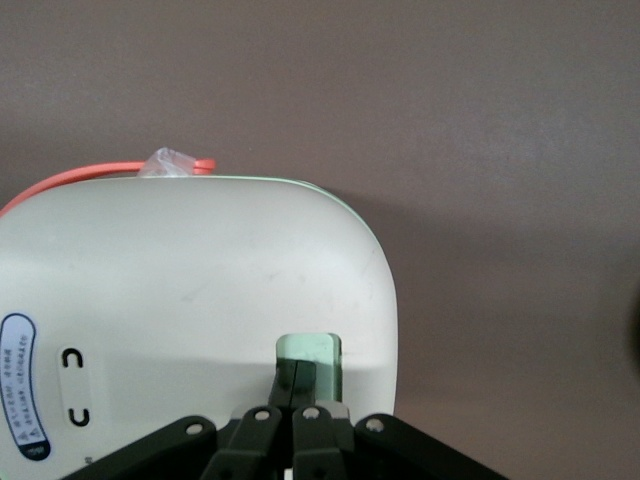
### If I drew a straight line from the blue-edged label located at x=19, y=385 to the button located at x=309, y=346, how long would it be?
About 11.4 cm.

### distance the spot at x=322, y=220 and the spot at x=163, y=62
About 23.6 cm.

### Report the depth value at the button located at x=309, y=346.
About 14.8 cm.

### What's the distance to the blue-edged label located at x=19, y=385 from the camera position?
About 14.9 cm.

### How far is the spot at x=455, y=301 from the spot at x=238, y=235?
About 24.8 cm.

### Distance of the spot at x=16, y=250 from the lens?
About 14.0 cm.

